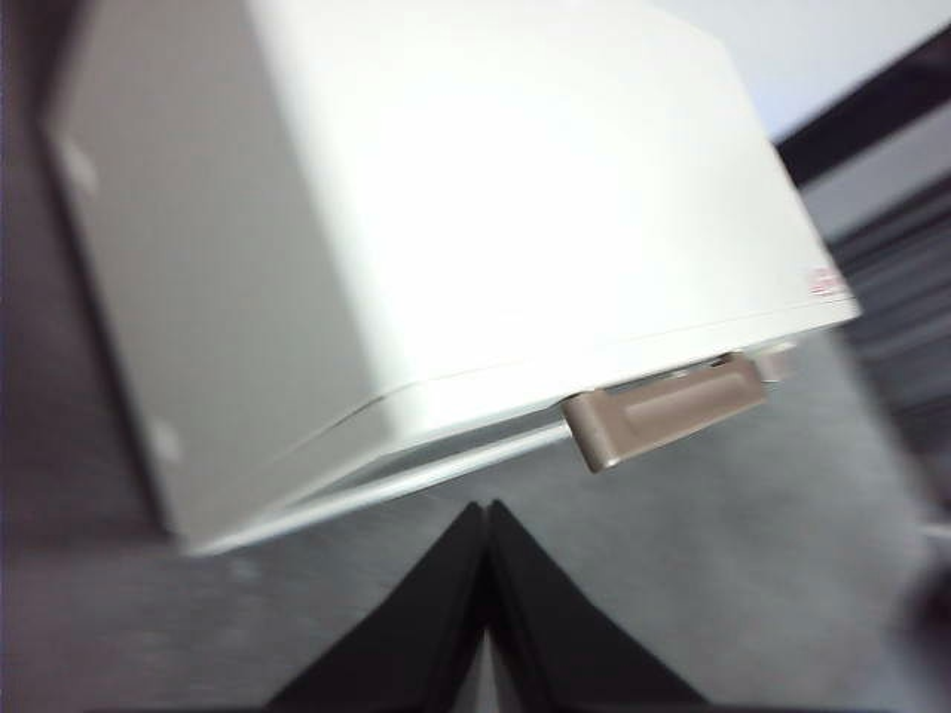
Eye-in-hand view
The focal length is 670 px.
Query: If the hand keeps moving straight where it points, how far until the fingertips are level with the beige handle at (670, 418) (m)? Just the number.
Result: 0.130
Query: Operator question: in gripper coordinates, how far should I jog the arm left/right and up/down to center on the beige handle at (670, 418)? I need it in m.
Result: 0.070 right; 0.042 down
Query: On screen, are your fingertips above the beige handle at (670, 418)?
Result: no
